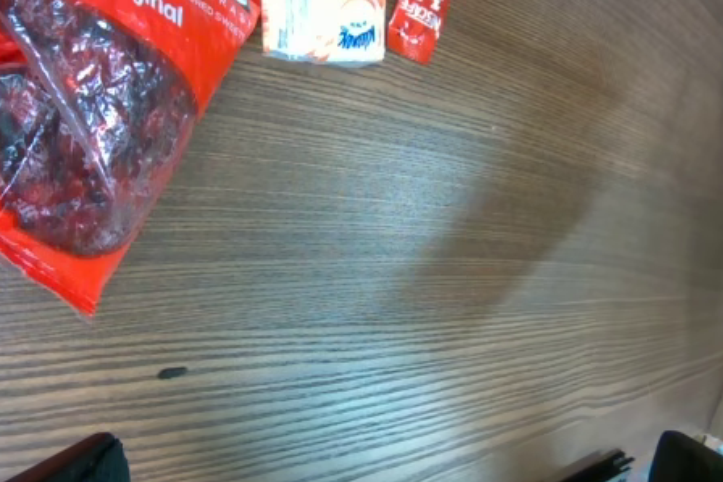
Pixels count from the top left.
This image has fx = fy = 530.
how far do I still have to push forward to be even with the glossy red plastic snack bag at (50, 129)
[centimeters] ~7.9 centimetres
From the jaws, how far left or right is the glossy red plastic snack bag at (50, 129) (centimeters)? left by 9.5 centimetres
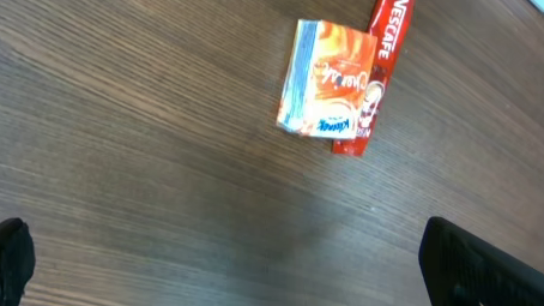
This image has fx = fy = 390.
how far do I still have to push forward to be even with the carton at (325, 76)
[centimeters] ~15.9 centimetres
From the jaws, how far left or right is the carton at (325, 76) (centimeters)? right by 6.3 centimetres
